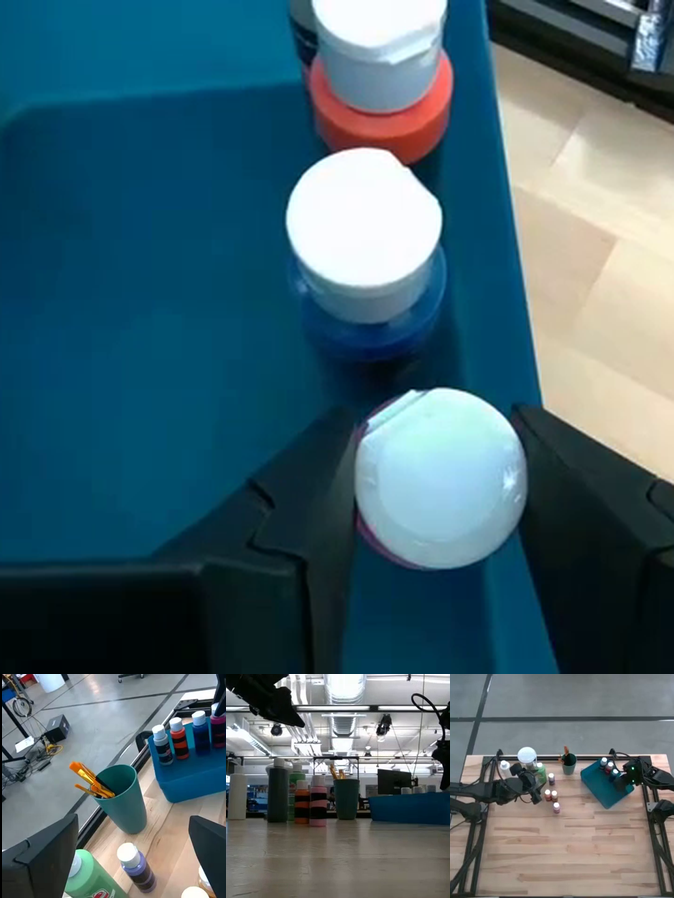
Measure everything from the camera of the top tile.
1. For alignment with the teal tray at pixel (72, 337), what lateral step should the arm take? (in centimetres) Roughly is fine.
12 cm to the left
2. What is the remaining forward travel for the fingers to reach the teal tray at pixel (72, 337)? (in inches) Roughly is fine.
approx. 4 in
